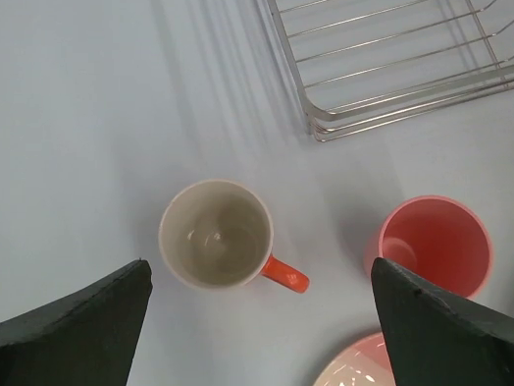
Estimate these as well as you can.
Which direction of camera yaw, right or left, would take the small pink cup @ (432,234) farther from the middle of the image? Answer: left
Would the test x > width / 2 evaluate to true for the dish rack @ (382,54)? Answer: yes
